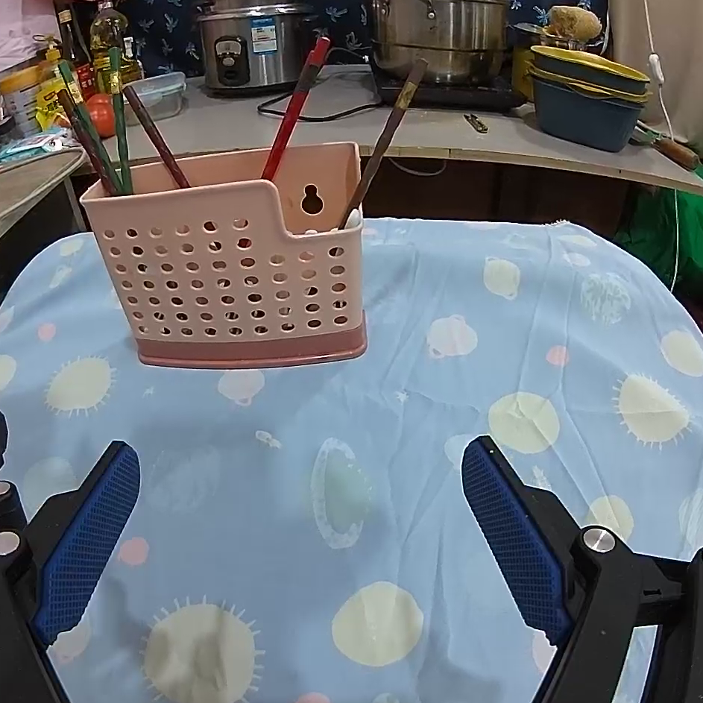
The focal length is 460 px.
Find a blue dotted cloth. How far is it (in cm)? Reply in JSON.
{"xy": [300, 616], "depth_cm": 20.7}
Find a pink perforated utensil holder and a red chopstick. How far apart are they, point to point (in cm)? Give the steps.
Pink perforated utensil holder: pixel (222, 279), depth ~ 30.7 cm
Red chopstick: pixel (321, 48), depth ~ 25.4 cm
Difference in the image plane ~ 15.8 cm
Depth difference = 30.7 - 25.4 = 5.3 cm
Distance = sqrt(difference in the image plane**2 + depth difference**2) = sqrt(15.8**2 + 5.3**2) = 16.7 cm
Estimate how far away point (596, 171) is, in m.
0.567
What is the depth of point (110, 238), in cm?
29.1
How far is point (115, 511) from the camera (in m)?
0.086
